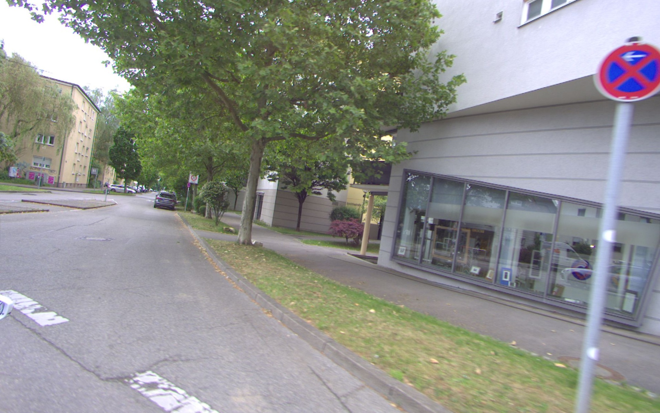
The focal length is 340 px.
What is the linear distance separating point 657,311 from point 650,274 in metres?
0.86

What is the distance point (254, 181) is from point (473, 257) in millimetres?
9209

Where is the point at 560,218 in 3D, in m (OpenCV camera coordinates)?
(5.76, 0.05, 8.55)

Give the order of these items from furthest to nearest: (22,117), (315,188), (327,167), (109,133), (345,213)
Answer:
(109,133), (22,117), (315,188), (345,213), (327,167)

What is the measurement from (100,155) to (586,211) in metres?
78.7

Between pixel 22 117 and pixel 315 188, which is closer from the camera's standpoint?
pixel 315 188

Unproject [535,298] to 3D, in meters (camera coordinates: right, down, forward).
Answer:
(5.24, 2.04, 8.73)

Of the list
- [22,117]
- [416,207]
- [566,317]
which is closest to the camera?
[566,317]

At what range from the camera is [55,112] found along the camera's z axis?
42.9m

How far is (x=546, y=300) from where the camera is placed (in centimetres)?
855

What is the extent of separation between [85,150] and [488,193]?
61954 mm

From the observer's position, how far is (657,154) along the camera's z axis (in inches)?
302

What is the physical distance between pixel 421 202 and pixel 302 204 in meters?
14.9

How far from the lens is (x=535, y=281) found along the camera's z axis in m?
11.6

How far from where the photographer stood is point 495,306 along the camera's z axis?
8.36 m

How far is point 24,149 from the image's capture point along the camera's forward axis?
137 ft

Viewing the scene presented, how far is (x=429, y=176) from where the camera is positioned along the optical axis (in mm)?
11518

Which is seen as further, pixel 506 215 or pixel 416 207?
pixel 416 207

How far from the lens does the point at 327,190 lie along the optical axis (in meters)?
30.2

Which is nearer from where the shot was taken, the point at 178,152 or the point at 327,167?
the point at 327,167

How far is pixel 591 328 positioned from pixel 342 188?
19.4 meters

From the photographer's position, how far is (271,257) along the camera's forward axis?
32.0ft

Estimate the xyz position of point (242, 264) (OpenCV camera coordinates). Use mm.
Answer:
(-2058, 1087, 7806)
